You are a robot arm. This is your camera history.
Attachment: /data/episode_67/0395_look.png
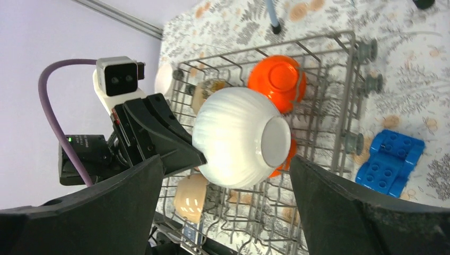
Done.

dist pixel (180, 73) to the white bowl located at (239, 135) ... 55.1 centimeters
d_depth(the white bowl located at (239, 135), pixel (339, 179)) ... 11.9 centimeters
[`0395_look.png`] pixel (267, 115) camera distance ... 22.7 centimeters
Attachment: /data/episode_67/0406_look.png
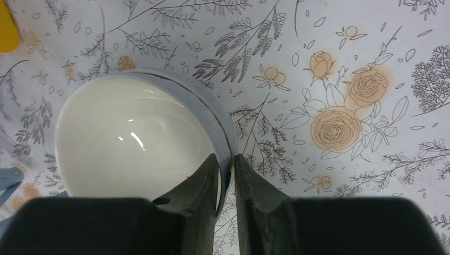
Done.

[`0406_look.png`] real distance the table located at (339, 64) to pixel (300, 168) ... 9.5 centimeters
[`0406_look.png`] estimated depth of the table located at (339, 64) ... 17.4 centimeters
